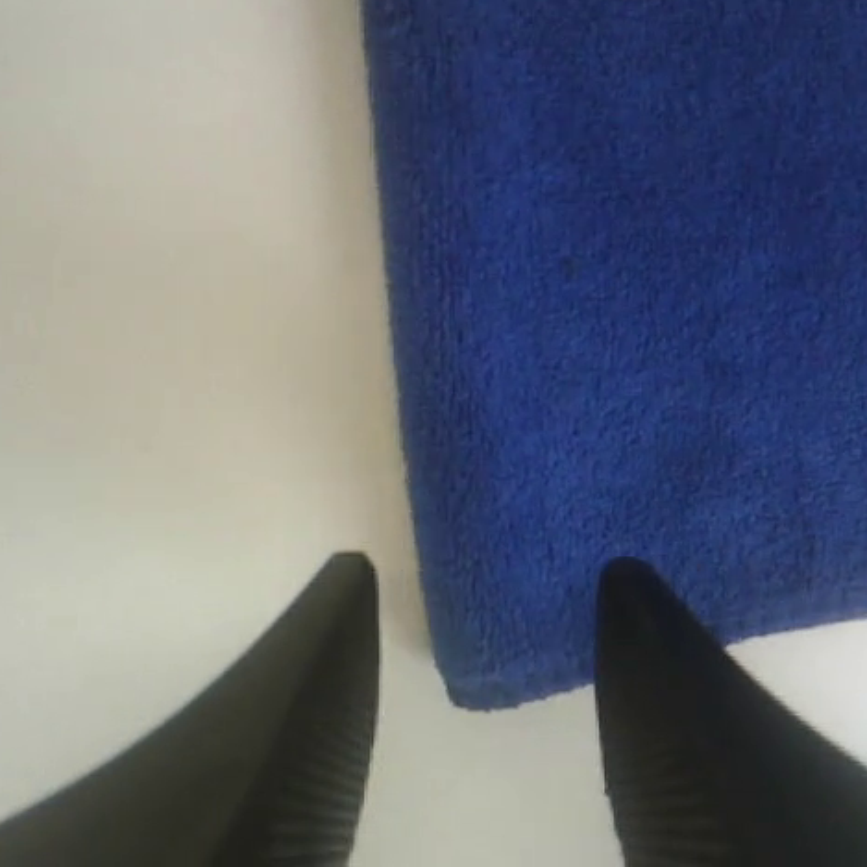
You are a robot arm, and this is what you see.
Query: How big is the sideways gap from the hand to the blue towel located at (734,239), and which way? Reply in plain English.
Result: Approximately 4.2 cm to the right.
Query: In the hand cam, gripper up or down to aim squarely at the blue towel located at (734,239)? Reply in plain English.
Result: Move up in the image.
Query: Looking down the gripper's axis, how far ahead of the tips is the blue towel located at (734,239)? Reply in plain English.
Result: Estimated 4.7 cm.
